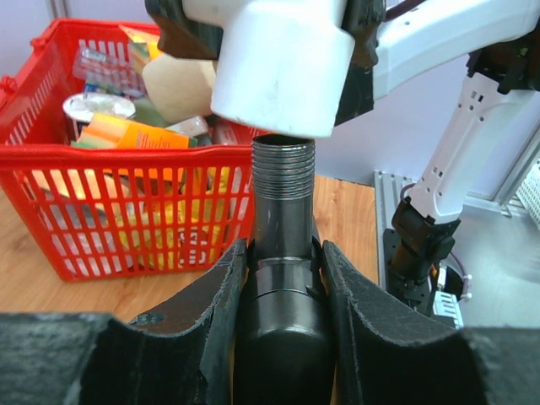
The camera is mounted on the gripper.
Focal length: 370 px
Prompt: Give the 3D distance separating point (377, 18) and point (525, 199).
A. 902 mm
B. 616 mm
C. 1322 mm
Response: A

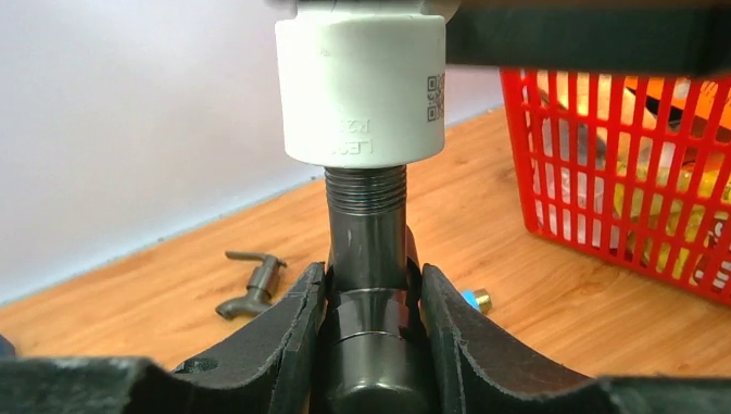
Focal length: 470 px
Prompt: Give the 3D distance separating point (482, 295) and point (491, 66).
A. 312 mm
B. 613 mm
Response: A

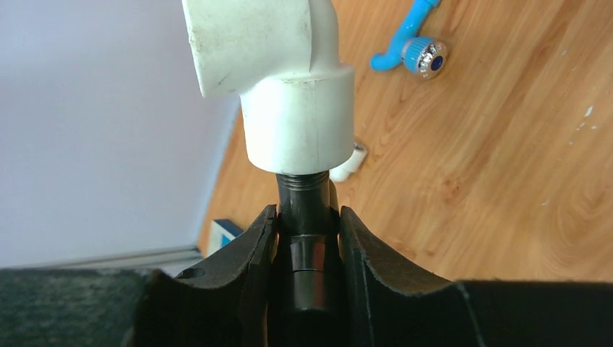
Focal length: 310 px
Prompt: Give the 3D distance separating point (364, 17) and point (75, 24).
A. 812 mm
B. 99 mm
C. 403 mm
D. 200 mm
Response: C

